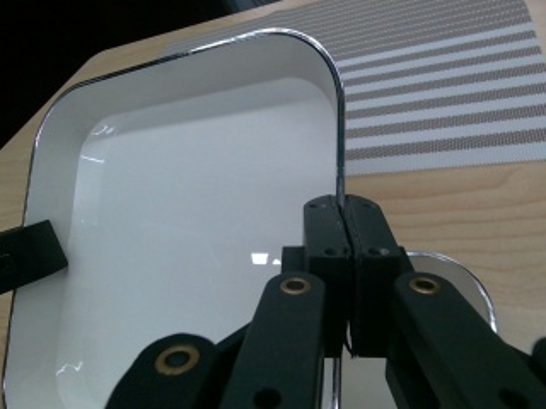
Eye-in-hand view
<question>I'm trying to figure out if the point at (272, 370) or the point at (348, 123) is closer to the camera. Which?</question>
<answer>point at (272, 370)</answer>
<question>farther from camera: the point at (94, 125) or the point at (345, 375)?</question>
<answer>point at (94, 125)</answer>
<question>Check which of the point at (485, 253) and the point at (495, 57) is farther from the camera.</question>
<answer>point at (495, 57)</answer>
